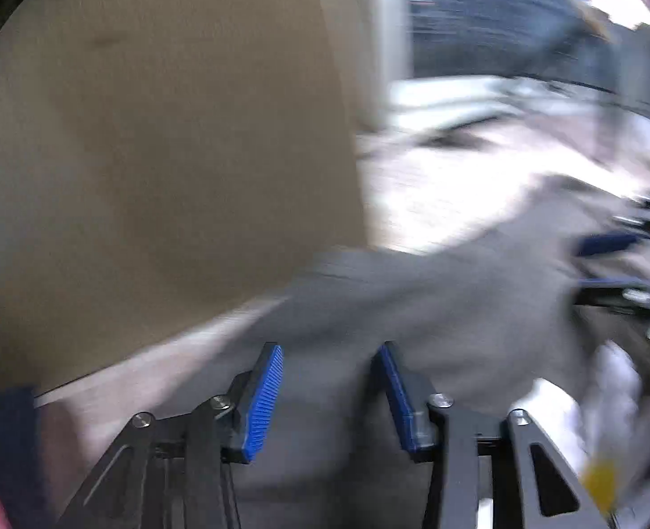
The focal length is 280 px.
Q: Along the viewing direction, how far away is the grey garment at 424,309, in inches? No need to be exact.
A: 5in
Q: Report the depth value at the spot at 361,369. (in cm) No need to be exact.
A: 12cm
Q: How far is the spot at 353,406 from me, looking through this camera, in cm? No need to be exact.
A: 11cm
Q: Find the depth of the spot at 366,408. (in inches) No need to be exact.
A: 4in
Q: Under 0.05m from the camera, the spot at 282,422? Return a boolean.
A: false
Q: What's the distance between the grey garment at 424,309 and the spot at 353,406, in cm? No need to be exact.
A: 6cm
